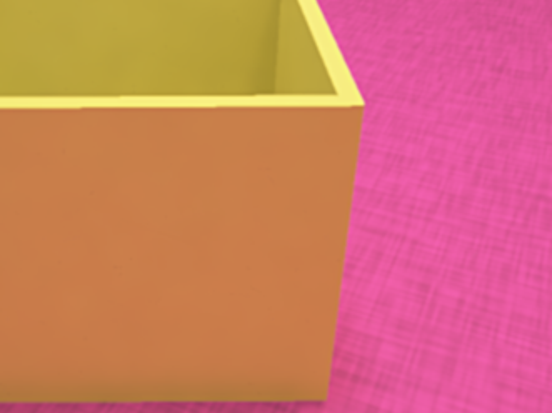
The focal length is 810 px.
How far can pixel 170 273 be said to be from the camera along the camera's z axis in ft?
1.587

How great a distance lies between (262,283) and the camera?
1.626 ft

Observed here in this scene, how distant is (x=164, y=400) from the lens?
542 mm

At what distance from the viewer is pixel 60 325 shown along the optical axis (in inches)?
19.57

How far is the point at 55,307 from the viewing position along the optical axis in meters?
0.489

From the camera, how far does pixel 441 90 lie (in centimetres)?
96.7

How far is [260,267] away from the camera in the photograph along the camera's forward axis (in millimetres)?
488

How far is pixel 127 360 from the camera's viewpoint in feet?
1.703
